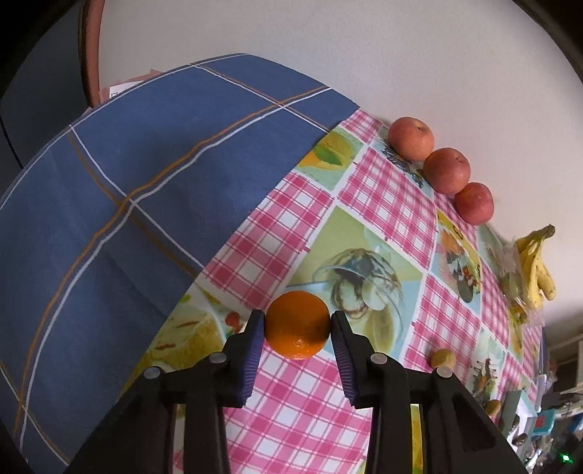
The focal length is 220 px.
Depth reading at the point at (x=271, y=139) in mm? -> 208 millimetres
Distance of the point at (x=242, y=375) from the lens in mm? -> 66 millimetres
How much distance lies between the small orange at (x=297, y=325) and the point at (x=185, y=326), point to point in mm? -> 70 millimetres
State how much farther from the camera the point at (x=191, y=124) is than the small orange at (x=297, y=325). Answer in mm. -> 82 millimetres
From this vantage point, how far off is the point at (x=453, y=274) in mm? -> 217 millimetres
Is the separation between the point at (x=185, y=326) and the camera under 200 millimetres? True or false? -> true
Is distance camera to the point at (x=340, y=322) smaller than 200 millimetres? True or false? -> true
